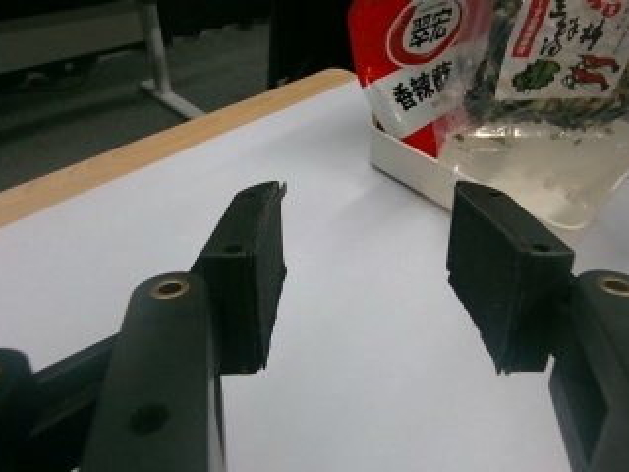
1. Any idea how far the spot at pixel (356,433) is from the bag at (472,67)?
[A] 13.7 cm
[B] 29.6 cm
[B]
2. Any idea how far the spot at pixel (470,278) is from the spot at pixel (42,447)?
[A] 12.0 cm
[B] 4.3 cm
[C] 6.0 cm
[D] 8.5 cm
[D]
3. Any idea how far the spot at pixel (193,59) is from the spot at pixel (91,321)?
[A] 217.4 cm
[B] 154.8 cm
[A]
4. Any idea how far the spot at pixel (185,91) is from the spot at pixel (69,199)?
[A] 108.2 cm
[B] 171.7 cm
[B]
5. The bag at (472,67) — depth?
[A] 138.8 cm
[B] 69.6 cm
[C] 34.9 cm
[C]
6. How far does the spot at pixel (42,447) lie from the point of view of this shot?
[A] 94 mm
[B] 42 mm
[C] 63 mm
[C]
